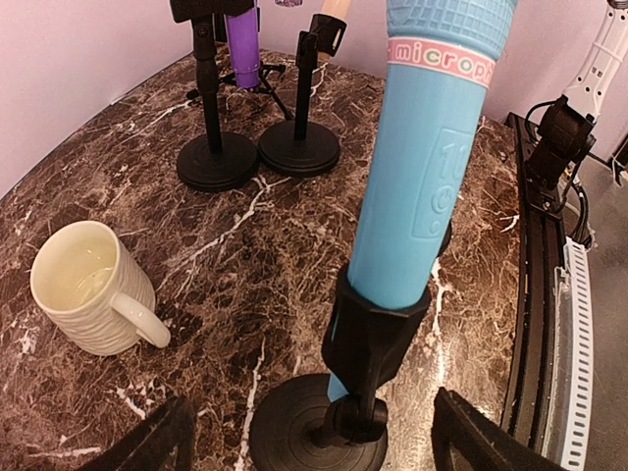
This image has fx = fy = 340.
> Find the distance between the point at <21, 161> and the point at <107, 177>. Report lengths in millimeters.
Around 196 millimeters, point to point.
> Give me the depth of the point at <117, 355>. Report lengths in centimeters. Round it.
Somewhere near 27 centimeters.
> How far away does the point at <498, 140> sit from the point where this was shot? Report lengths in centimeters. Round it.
Depth: 53 centimeters.
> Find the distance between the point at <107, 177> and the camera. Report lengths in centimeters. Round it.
Roughly 40 centimeters.
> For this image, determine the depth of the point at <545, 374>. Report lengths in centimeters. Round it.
Depth: 28 centimeters.
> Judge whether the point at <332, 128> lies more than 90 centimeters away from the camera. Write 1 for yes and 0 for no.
0
